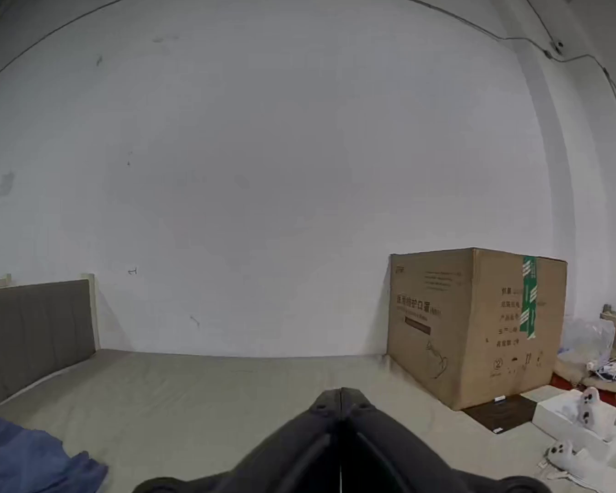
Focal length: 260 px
- What's the as-the-crow-flies distance from the surface at (450, 321) to the surface at (264, 311) in centimeters? No need to be exact. Digits only.
= 78
- What's the as-the-crow-flies distance from the surface at (139, 293) to the surface at (302, 159) in centimeters? No need to be exact. Digits only.
= 100
- What's the as-the-crow-flies distance from the surface at (364, 201) to the surface at (396, 272) in centimeters? No need to be exact. Digits only.
= 37
- What's the z-distance of the surface at (450, 321) from the camera in centimeters? No need to be exact. Digits only.
= 69
- Depth reading at the surface at (305, 154) in centimeters? No need to be exact. Digits only.
= 121
- Tell me the distance from the camera to the surface at (364, 201). In centimeters, please. No need to be exact. Digits only.
= 122
